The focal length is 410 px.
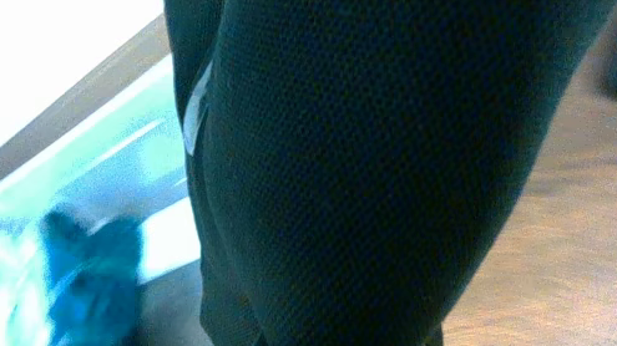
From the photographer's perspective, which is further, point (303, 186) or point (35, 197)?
point (35, 197)

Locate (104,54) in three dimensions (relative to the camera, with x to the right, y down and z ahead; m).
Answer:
(-0.318, -0.185, 0.631)

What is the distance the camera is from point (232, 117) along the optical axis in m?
0.077

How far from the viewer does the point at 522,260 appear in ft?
0.906

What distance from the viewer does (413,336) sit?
67mm

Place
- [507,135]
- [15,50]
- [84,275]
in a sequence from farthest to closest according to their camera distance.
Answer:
1. [15,50]
2. [84,275]
3. [507,135]

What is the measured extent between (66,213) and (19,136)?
41.2cm

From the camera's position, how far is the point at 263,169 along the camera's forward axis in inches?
2.84

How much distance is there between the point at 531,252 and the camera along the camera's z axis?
10.82 inches

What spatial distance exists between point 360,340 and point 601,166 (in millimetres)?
276

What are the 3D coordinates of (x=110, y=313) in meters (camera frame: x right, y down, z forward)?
(-0.203, 0.144, 0.411)

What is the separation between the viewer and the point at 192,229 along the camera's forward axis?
1.460 feet

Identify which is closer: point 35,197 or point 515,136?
point 515,136

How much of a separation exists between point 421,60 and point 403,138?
0.011 m

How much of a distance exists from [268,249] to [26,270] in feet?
2.080

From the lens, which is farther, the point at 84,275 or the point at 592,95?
the point at 84,275

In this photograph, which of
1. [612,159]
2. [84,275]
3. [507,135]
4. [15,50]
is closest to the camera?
[507,135]

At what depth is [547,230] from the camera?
0.273 meters

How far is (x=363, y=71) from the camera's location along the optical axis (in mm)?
60

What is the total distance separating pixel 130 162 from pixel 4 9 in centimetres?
30.9

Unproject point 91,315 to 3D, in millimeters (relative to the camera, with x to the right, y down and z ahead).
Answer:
(-218, 144, 403)

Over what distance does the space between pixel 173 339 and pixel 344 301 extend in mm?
416

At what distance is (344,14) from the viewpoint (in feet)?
0.198
